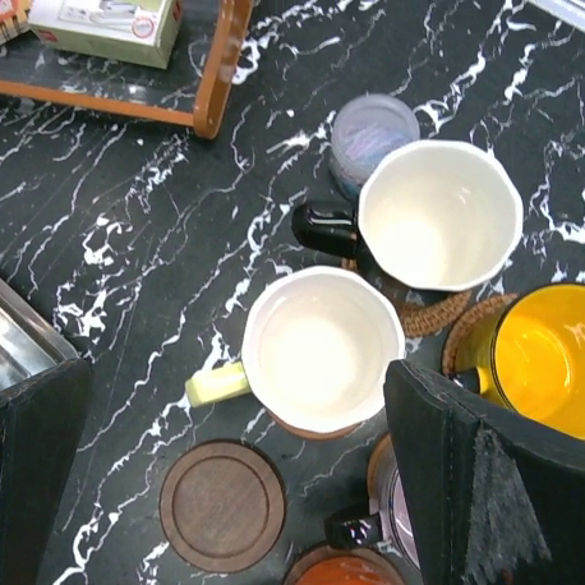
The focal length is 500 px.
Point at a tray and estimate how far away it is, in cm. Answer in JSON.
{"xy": [184, 95], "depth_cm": 41.9}
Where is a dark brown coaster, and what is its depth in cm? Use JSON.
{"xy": [221, 492], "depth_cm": 35.4}
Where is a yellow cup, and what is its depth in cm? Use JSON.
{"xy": [565, 358], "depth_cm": 34.0}
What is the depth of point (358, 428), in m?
0.360
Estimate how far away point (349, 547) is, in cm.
27.2
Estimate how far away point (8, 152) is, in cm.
42.4
